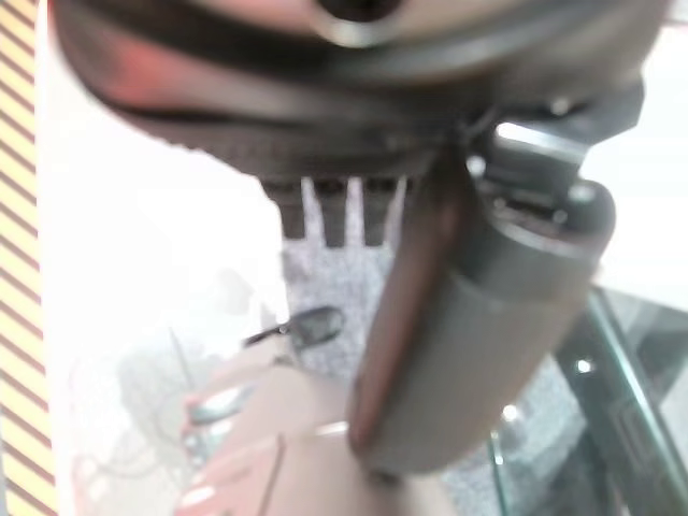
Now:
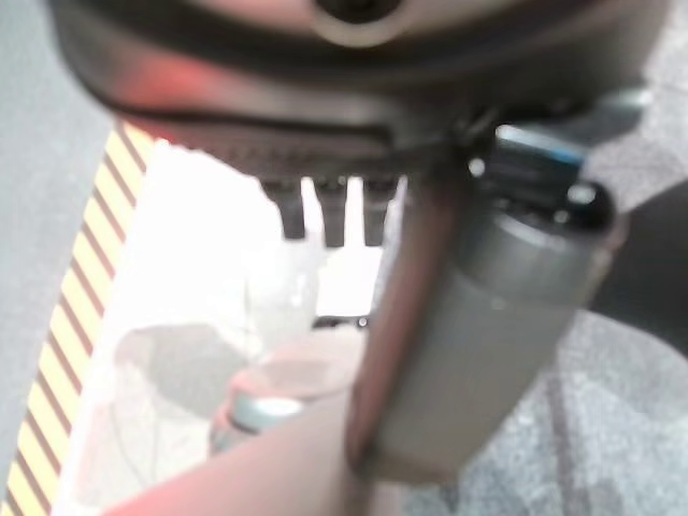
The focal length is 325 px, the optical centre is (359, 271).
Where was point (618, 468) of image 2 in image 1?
hidden
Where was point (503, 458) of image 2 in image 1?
hidden
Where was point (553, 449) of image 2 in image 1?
hidden
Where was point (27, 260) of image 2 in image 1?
out of view
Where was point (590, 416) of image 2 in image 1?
hidden
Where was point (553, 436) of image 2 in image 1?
hidden
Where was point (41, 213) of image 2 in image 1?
out of view
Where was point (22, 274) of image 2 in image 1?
out of view
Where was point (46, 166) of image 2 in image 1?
out of view
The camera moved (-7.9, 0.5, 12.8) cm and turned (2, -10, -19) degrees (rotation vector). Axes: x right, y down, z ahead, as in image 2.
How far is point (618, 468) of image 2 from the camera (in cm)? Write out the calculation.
In image 1: hidden, so can't triangulate
Estimated depth: about 51.2 cm
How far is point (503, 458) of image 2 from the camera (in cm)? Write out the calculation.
In image 1: hidden, so can't triangulate
Estimated depth: about 50.3 cm
